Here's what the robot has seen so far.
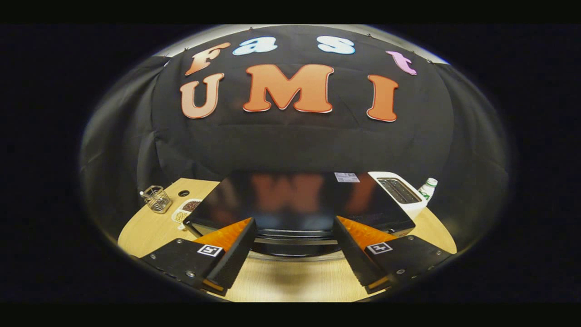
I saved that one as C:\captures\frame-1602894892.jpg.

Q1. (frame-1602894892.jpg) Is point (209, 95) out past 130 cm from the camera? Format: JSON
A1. {"answer": false}

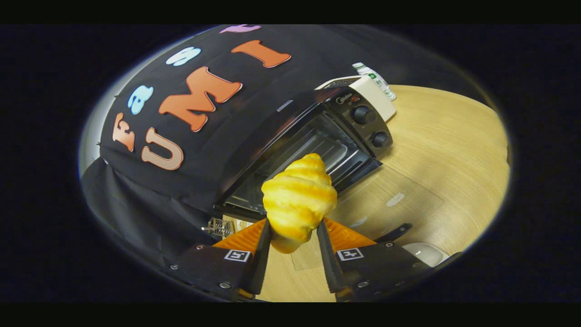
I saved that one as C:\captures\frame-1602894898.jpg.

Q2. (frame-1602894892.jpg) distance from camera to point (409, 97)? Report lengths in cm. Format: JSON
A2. {"answer_cm": 50.6}

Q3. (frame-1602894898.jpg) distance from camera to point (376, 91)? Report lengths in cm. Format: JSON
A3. {"answer_cm": 27.0}

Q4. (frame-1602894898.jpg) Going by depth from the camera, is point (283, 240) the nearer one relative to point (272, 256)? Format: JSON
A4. {"answer": true}

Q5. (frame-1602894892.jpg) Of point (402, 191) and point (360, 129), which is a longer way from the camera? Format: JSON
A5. {"answer": "point (360, 129)"}

